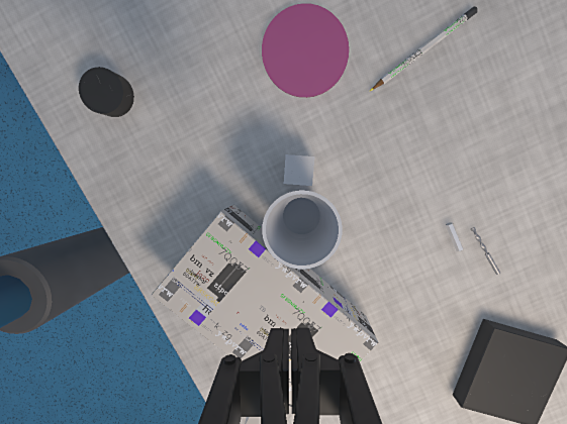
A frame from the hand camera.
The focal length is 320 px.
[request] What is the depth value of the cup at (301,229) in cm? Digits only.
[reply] 34.6
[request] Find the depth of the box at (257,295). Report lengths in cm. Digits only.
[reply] 30.0
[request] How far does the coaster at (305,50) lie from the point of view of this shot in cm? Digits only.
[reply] 32.2
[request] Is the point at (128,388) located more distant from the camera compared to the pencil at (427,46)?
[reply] Yes
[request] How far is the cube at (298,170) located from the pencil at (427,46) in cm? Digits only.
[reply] 17.8
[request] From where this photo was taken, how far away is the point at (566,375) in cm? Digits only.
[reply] 35.6
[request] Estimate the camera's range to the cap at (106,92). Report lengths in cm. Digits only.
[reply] 32.1
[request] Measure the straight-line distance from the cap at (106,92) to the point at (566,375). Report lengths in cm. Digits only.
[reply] 59.8
